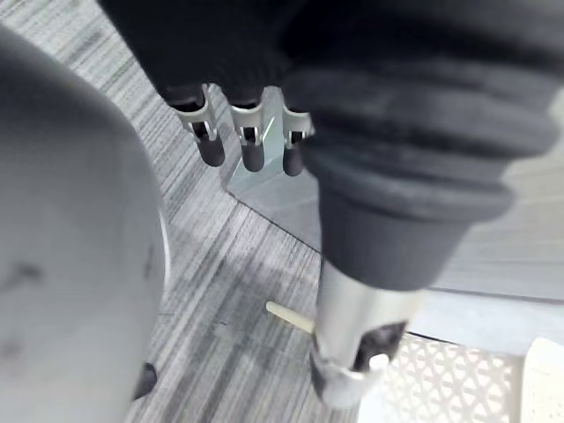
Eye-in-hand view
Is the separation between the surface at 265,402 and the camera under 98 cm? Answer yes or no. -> yes
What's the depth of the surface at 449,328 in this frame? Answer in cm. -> 58.6
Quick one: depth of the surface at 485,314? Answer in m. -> 0.544
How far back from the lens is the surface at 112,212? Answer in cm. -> 14.0
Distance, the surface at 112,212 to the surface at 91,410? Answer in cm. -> 9.7
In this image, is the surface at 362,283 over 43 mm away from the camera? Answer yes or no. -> yes
